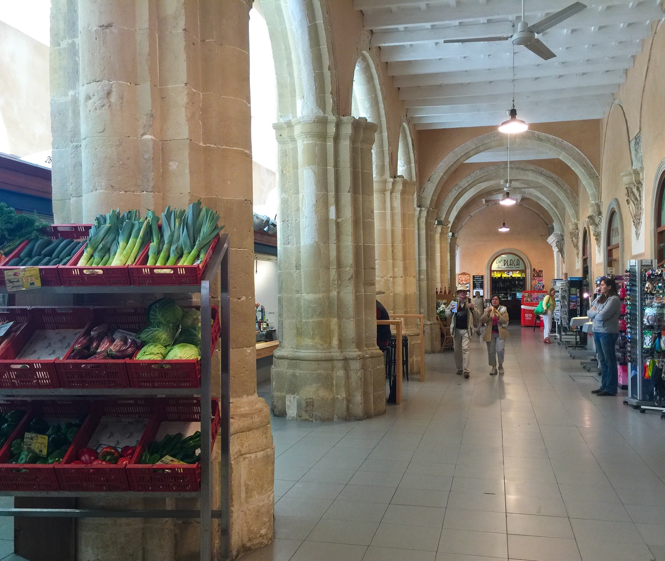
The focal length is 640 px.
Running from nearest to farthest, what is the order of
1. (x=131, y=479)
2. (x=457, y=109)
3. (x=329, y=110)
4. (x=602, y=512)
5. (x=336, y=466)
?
(x=131, y=479) < (x=602, y=512) < (x=336, y=466) < (x=329, y=110) < (x=457, y=109)

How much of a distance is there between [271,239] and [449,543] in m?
7.85

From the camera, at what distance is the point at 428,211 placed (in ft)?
51.6

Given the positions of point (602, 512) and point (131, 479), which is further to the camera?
point (602, 512)

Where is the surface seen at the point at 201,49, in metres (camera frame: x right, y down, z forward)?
(-0.74, -1.31, 3.64)

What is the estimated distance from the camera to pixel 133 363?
265cm

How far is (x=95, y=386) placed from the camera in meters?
2.71

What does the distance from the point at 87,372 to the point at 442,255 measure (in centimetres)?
1957

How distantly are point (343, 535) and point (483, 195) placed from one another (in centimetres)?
2375

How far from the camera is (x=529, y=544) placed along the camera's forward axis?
3.55 meters

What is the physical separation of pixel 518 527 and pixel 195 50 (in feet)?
11.0

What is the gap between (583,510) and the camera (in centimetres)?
409

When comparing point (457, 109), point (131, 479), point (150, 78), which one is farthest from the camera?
point (457, 109)

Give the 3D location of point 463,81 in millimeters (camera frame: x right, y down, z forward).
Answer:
(2435, -3687, 11898)

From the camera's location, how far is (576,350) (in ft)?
47.6

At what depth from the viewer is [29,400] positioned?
3.14 metres

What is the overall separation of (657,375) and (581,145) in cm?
904

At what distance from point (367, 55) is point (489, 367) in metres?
6.01

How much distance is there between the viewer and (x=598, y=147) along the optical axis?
1475cm

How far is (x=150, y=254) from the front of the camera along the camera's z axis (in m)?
2.79

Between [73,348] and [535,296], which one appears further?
[535,296]

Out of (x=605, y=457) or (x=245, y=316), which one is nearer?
(x=245, y=316)

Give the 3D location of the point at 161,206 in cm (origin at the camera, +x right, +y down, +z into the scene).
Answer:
(-93, -41, 351)
